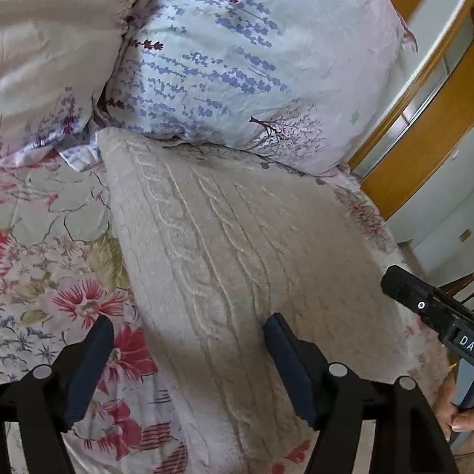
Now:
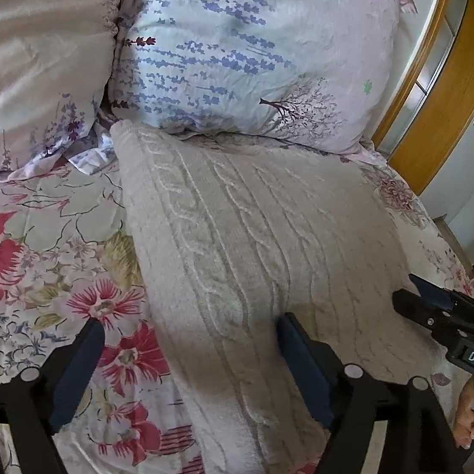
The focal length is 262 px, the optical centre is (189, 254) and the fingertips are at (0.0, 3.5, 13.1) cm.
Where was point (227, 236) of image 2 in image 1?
[211, 244]
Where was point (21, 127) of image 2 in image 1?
[19, 115]
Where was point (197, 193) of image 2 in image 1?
[184, 204]
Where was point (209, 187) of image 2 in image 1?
[195, 199]
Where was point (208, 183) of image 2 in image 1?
[194, 195]
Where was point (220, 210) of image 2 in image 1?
[205, 220]
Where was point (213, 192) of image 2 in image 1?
[198, 204]
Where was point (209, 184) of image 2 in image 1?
[195, 195]
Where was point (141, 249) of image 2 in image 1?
[129, 253]
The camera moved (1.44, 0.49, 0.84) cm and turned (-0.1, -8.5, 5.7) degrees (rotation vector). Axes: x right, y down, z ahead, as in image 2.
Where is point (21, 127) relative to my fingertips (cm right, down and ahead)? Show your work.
Match in image 1: (19, 115)
Lens distortion: too large to triangulate
Depth by eye ~ 14.8 cm
Right of the camera ~ -12.5 cm
Down from the camera ~ -9.4 cm
From the fingertips = (right, down, depth) - fingertips = (-12.5, -9.4, 14.8) - (0.0, 3.5, 13.1) = (-12.5, -12.9, 1.7) cm
Between the fingers? no
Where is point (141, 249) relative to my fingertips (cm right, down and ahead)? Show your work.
Match in image 1: (129, 253)
Lens distortion: small
Without the rotation = (129, 253) rotated by (0.1, 8.5, -5.7) degrees = (169, 256)
Disparity in x = 169 - 141 = 28 px
Pixels from centre = 169 - 189 = -20 px
Depth = (focal length * move right - pixels from centre * move ahead) / disparity = (262 * 1.44 - (-20) * 0.84) / 28 = (377.28 - (-16.8)) / 28 = 394.08 / 28 = 14.1 cm
Right of the camera = (x - centre x) * depth / focal length = (141 - 189) * 14.1 / 262 = -2.6 cm
Down from the camera = (y - centre y) * depth / focal length = (249 - 254) * 14.1 / 262 = -0.3 cm
From the fingertips = (right, down, depth) - fingertips = (-2.6, -0.3, 14.1) - (0.0, 3.5, 13.1) = (-2.6, -3.8, 1.0) cm
Between the fingers? no
